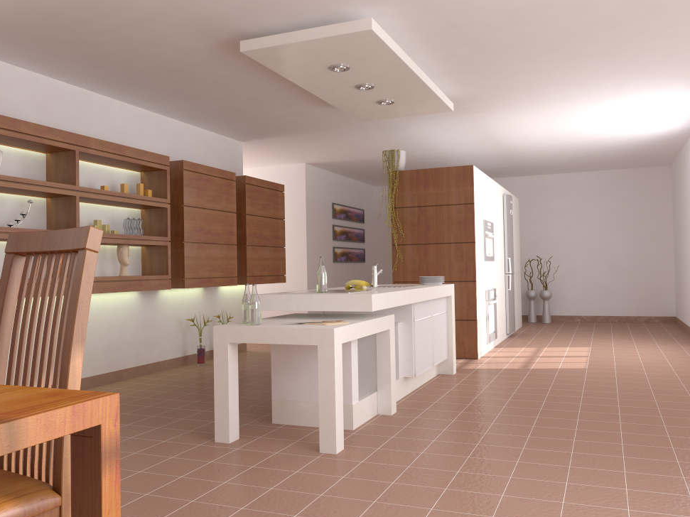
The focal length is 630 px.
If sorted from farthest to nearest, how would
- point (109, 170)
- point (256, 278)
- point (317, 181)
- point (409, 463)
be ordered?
point (317, 181)
point (256, 278)
point (109, 170)
point (409, 463)

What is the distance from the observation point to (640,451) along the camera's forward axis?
318 centimetres

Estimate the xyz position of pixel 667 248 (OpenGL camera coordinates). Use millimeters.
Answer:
(5136, 164, -9999)

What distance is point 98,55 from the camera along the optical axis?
446 centimetres

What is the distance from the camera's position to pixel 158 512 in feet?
8.23

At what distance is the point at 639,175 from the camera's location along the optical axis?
33.3 feet

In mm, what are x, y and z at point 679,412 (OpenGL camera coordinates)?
(2123, -976, -3991)

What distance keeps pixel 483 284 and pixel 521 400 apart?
2546mm

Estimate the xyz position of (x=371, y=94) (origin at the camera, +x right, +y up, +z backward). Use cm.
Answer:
(21, 133, -507)

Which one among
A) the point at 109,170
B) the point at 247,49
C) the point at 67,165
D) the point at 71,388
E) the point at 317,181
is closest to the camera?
the point at 71,388

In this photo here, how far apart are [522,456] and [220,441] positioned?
162 cm

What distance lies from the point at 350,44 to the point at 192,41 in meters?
1.10

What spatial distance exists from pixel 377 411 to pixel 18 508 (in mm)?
3014

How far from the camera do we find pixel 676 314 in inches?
390

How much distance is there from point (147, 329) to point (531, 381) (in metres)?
3.48

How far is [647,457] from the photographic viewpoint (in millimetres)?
3074

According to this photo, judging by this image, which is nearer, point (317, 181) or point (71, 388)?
point (71, 388)

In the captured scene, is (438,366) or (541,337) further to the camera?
(541,337)

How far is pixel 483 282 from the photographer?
6.85m

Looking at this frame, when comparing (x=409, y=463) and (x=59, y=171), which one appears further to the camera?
(x=59, y=171)

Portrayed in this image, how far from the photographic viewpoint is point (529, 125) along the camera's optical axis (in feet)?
22.7

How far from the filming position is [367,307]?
12.1 ft

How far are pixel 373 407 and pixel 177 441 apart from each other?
1.23 metres
